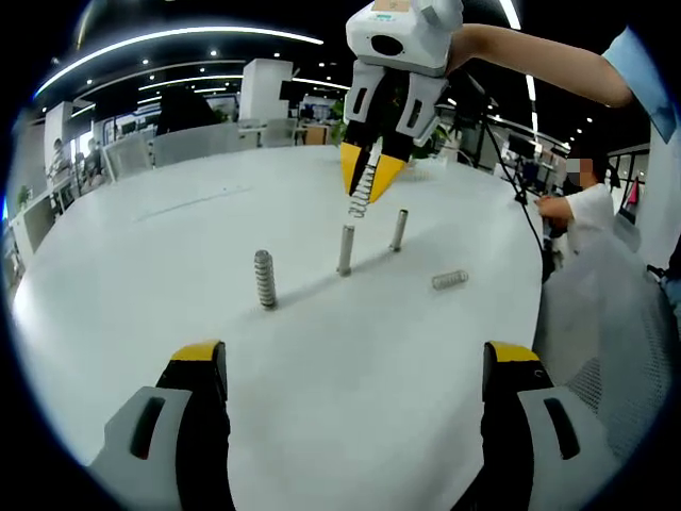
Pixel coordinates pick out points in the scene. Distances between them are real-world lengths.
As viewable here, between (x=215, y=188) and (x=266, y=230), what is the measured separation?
0.268 m

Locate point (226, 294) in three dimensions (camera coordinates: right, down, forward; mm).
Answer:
(-125, 45, 202)

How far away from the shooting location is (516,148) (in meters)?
3.602

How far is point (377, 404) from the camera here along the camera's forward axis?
0.431ft

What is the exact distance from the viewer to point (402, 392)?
0.140m

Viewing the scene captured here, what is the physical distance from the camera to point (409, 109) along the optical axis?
15.4 cm

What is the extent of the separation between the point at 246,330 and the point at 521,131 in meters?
6.503

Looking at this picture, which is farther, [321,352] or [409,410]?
[321,352]

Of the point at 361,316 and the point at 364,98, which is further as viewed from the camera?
the point at 361,316

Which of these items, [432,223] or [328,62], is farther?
[328,62]

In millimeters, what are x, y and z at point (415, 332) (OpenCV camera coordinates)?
(61, 77, 192)

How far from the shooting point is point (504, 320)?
206 millimetres

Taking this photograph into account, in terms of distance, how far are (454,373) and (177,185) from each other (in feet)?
2.335

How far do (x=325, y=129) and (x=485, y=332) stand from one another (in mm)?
4532

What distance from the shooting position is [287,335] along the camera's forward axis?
174mm

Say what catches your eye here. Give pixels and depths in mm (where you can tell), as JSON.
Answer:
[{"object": "chair", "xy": [624, 233]}, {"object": "loose spring", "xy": [449, 279], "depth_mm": 249}]

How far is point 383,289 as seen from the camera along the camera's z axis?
240mm

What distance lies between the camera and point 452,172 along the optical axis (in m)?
1.029
